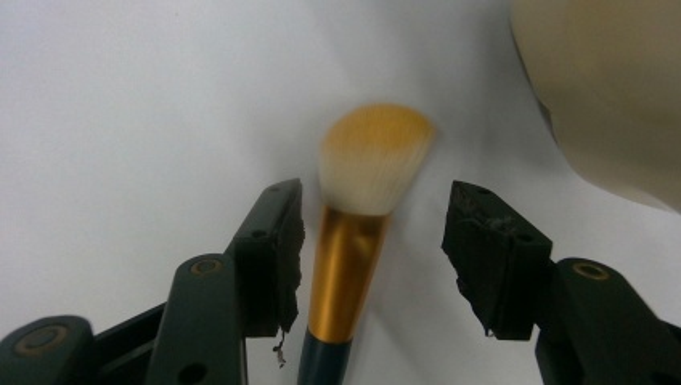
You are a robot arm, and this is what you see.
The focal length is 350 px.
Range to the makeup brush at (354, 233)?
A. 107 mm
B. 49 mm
A
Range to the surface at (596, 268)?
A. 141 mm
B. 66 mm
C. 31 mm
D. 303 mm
B
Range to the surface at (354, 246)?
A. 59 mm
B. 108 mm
B
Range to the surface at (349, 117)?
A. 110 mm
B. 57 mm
A
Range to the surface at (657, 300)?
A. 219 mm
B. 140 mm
B
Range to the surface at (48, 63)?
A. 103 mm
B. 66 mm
A
